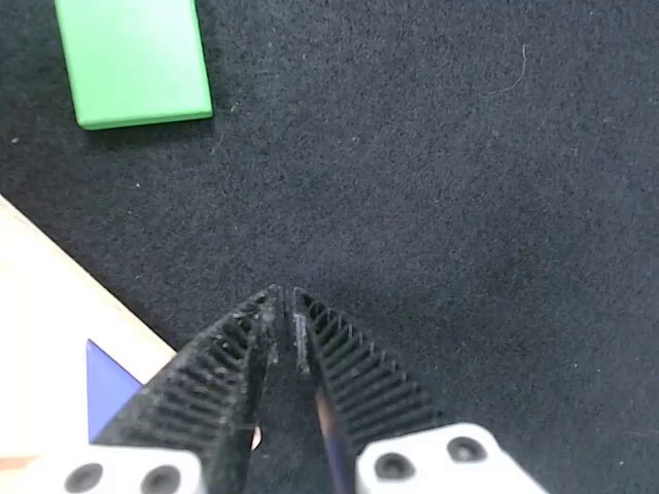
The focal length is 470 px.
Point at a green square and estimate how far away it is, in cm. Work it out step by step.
Location: (135, 62)
Endpoints: (66, 66), (203, 52)
Size in the image = sqrt((203 - 66)^2 + (66 - 52)^2) = 138 px
Physical size: about 3.6 cm
Depth = focal length * physical size / size in the image = 470 * 3.6 / 138 = 12.3 cm
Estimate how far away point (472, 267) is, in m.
0.165
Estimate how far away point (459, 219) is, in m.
0.163
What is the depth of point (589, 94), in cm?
17.2
